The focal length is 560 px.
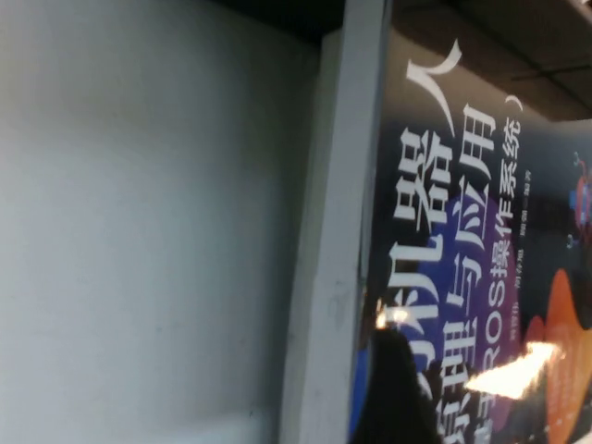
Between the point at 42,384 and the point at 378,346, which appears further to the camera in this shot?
the point at 42,384

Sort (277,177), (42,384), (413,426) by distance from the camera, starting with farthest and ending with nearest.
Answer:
(277,177), (42,384), (413,426)

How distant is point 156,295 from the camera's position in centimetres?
16.3

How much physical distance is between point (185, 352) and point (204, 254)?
30 mm

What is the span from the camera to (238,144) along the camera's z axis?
0.183 meters

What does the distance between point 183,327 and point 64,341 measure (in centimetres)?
3.5

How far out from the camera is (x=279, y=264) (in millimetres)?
196

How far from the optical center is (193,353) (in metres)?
0.172

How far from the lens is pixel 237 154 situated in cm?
18.3

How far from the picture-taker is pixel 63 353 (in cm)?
14.6

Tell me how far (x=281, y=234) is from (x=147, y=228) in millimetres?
52

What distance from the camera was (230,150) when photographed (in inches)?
7.13

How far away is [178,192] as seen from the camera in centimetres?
16.8

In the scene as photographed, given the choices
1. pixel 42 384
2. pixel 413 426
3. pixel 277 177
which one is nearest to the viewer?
pixel 413 426

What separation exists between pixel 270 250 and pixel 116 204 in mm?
59

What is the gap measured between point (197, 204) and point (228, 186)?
0.043 feet

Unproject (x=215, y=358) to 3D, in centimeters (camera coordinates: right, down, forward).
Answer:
(-2.5, 4.1, 17.8)

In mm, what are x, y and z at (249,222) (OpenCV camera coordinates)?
(-15, -2, 187)

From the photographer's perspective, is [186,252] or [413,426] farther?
[186,252]

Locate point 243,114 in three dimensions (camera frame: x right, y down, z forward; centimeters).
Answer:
(-1.6, -3.8, 18.5)

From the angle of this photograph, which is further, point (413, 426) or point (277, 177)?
point (277, 177)

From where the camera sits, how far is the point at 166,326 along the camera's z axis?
0.166 meters

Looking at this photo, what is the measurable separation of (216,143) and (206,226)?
26 mm
